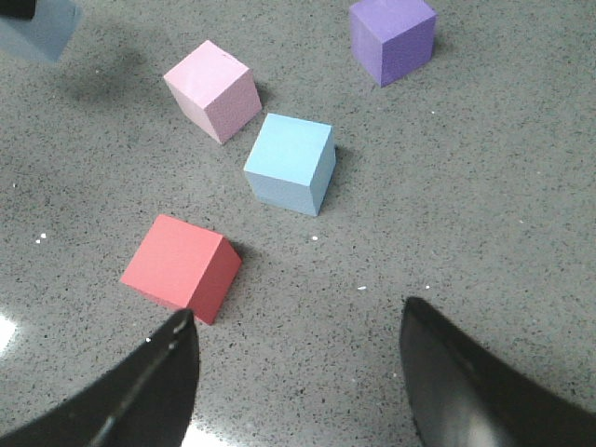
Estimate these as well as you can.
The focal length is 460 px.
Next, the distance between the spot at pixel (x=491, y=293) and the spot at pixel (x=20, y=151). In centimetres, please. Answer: approx. 49cm
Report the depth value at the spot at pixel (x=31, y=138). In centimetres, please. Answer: approx. 51cm
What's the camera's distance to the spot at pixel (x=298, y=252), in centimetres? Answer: approx. 41cm
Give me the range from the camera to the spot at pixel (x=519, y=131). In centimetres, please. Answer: approx. 43cm
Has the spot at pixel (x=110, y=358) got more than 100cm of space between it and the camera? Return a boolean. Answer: false
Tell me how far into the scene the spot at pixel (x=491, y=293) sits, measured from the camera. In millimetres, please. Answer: approx. 368mm
